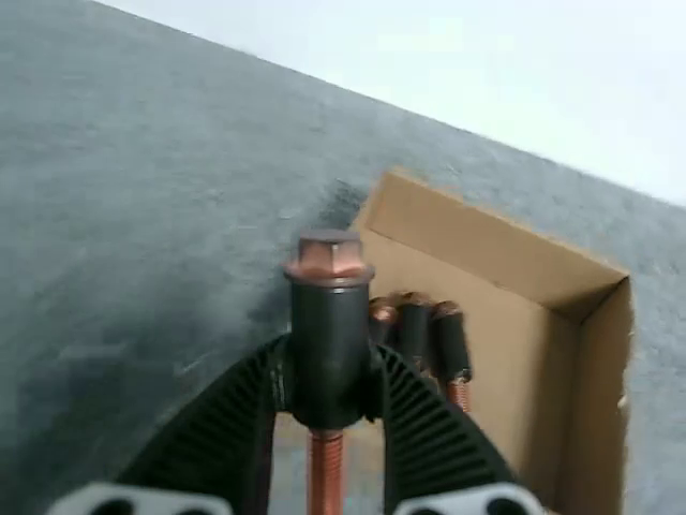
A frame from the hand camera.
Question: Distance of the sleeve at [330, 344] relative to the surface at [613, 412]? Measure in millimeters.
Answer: 179mm.

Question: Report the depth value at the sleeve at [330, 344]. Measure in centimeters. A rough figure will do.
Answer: 12cm.

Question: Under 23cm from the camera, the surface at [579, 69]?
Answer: No.

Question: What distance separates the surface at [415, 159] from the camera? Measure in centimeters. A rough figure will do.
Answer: 38cm.

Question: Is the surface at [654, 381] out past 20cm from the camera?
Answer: Yes.

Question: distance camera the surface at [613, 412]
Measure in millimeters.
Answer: 230mm.

